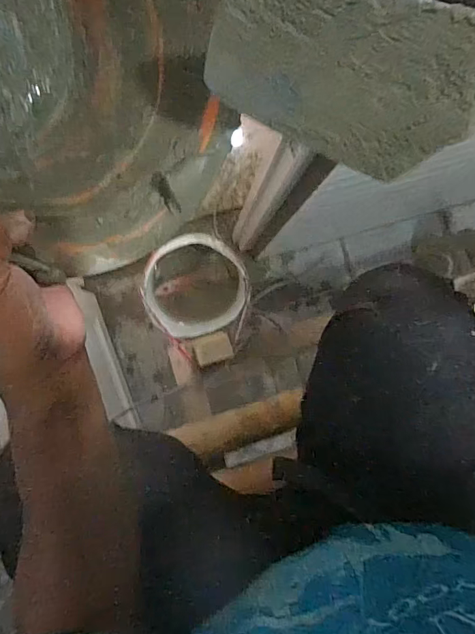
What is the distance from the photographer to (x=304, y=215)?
5.664ft

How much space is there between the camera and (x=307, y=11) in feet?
0.667

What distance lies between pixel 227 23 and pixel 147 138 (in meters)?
0.121

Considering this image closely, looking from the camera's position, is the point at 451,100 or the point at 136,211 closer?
the point at 451,100

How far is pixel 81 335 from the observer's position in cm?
24.7

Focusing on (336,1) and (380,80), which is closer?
(336,1)

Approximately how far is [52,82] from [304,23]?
22.8 centimetres

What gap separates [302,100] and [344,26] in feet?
0.139

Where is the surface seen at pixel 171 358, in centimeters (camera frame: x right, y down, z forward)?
(-11.5, 6.7, 74.8)

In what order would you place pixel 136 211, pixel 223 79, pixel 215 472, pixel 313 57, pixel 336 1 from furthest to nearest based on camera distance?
pixel 215 472 > pixel 136 211 > pixel 223 79 > pixel 313 57 > pixel 336 1

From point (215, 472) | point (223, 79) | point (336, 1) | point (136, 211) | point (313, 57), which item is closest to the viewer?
point (336, 1)

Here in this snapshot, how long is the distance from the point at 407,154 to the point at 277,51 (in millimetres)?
91

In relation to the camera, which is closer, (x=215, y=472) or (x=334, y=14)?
(x=334, y=14)

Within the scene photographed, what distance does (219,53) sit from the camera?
0.232 m

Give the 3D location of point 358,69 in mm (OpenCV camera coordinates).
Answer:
(60, -126, 222)

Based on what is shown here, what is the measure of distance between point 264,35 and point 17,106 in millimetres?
220

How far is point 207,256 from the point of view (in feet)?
2.800

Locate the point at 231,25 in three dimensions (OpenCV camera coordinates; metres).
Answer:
(-0.004, -0.151, 0.218)

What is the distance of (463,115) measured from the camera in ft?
0.740

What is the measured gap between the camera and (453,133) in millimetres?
235

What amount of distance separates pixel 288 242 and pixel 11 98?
1473 mm

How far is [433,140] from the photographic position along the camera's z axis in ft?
0.788

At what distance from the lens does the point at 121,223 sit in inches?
11.41
